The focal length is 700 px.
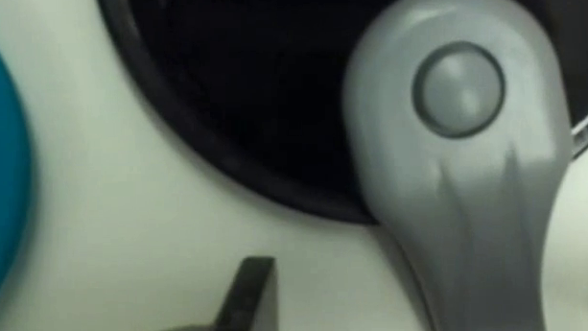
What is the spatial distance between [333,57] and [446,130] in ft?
0.089

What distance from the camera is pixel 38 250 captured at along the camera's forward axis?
15.1 cm

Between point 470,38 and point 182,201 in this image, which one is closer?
point 470,38

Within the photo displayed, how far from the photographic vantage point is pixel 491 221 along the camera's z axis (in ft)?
0.449

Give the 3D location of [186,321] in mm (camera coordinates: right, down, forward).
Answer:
(-24, 35, 156)

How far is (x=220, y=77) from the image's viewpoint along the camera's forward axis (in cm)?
13.9

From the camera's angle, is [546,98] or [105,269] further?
[105,269]

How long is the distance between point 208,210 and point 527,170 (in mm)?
66

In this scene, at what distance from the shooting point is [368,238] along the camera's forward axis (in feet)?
0.510

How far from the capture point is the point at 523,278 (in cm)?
14.3

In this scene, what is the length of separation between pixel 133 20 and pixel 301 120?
37 millimetres

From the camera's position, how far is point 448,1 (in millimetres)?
129

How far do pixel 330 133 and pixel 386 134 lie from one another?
1.5cm

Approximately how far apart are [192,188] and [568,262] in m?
0.088

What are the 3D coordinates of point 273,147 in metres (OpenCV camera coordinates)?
(-0.004, -0.004, 0.142)

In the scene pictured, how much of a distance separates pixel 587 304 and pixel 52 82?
5.09 inches

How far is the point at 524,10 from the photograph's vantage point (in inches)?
5.18

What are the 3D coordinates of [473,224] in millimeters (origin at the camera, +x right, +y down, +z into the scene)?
(35, 12, 137)

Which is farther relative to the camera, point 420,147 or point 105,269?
point 105,269

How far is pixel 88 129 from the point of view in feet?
0.482

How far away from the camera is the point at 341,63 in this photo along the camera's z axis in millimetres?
140
